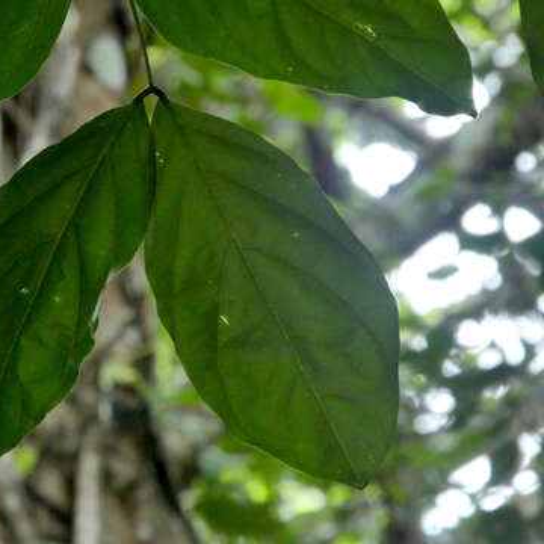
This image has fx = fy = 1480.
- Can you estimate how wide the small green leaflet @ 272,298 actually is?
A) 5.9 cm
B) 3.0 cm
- A
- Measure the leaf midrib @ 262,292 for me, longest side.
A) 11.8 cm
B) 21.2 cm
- A
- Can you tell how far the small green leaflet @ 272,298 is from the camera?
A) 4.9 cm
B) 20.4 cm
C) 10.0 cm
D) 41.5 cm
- D
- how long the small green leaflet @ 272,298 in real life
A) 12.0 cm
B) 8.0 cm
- A
